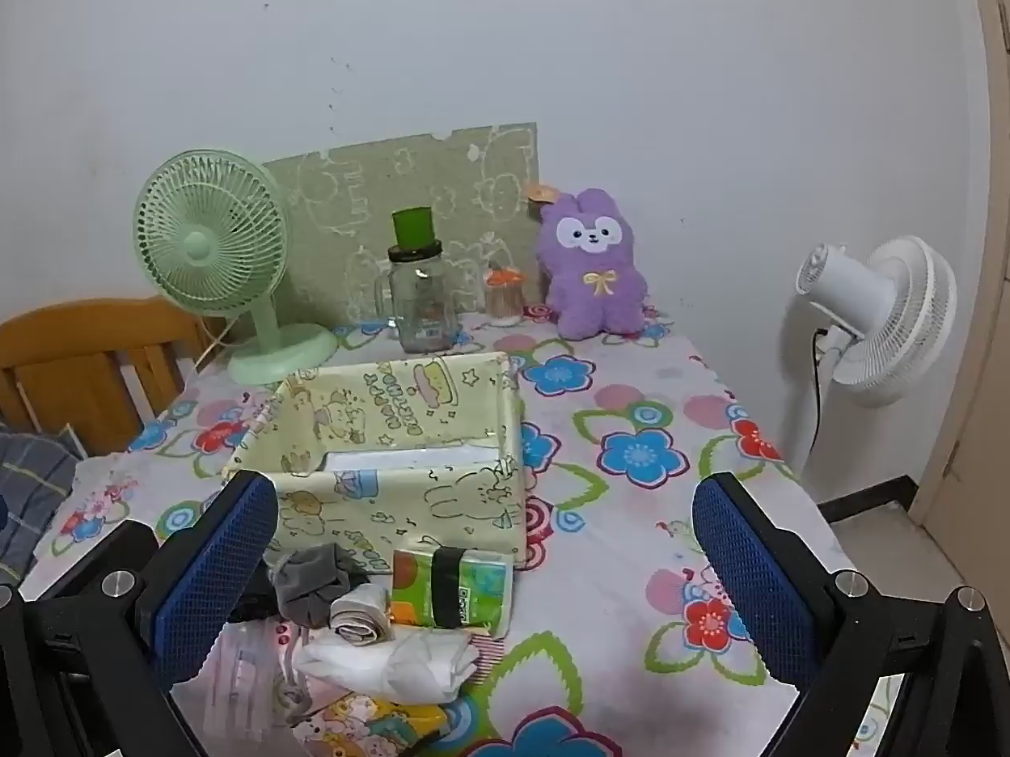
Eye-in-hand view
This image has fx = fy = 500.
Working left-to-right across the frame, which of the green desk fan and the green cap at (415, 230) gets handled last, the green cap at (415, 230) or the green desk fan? the green cap
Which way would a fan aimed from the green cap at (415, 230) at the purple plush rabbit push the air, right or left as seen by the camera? right
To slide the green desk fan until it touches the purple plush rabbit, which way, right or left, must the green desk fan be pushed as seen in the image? right
